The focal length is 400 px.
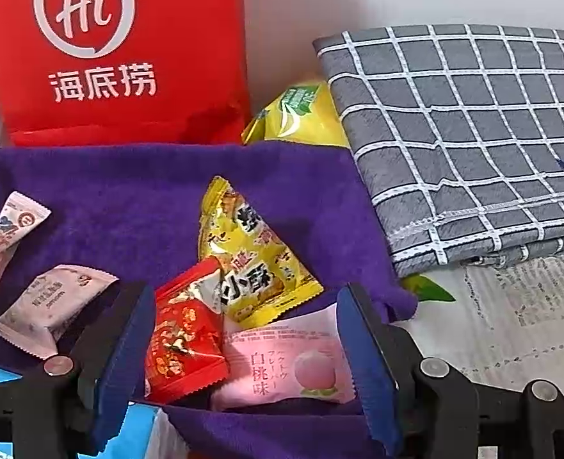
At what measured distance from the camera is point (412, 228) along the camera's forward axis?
0.238 metres

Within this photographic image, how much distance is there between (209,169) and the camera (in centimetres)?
30.2

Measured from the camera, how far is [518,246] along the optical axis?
9.62 inches

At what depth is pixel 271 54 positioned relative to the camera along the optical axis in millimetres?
373

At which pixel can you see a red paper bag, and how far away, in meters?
(104, 9), 0.228 meters

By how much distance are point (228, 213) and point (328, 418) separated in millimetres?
117

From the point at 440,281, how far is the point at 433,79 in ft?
0.602

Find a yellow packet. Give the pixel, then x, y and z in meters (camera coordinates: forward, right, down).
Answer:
[251, 258], at (0.216, -0.017, 0.016)

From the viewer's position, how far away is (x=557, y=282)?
0.243 meters

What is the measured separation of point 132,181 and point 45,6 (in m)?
0.160

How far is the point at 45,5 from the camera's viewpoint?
21.9cm

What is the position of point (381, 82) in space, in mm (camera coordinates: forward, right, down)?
(312, 86, -122)

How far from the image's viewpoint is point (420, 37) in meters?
0.325

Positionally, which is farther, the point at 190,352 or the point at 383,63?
the point at 383,63

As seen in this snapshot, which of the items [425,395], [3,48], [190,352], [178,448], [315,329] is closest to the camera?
[425,395]

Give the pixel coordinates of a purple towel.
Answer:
[142, 195]

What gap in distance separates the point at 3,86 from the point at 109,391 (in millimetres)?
322

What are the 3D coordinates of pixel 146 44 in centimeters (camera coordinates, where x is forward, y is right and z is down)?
(25.1, -9.7, -13.3)

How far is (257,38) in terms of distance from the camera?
0.361 metres

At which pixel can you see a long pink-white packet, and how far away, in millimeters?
[9, 240], 239 millimeters

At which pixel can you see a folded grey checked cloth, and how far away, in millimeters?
(482, 137), 296 millimeters

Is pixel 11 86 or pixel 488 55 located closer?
pixel 11 86

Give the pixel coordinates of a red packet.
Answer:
[184,342]
